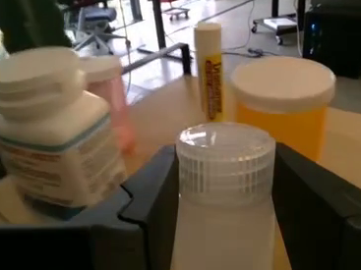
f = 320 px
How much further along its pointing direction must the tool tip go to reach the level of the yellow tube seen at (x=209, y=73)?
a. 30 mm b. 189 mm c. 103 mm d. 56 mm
c
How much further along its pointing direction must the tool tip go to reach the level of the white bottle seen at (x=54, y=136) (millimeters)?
17 mm.
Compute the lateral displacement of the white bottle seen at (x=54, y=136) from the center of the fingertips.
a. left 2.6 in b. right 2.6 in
a
